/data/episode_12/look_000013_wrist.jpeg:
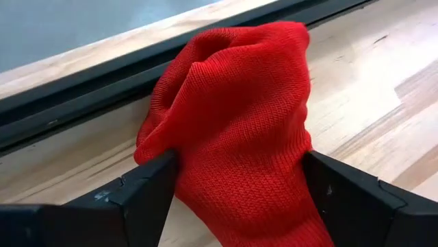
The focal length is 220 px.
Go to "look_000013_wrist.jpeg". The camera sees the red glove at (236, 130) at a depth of 9.2cm.
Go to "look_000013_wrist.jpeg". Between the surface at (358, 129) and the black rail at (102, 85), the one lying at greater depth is the surface at (358, 129).
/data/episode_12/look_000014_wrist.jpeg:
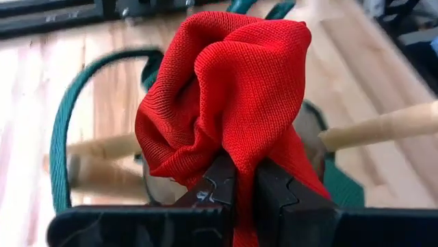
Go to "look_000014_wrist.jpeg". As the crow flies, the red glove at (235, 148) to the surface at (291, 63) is 3.9cm.
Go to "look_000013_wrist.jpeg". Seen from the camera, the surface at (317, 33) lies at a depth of 15.9cm.
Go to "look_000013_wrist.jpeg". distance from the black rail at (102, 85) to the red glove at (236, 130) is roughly 7.2cm
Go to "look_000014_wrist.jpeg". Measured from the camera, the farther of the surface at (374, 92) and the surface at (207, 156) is the surface at (374, 92).
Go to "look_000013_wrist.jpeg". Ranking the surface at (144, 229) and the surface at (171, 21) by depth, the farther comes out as the surface at (171, 21).
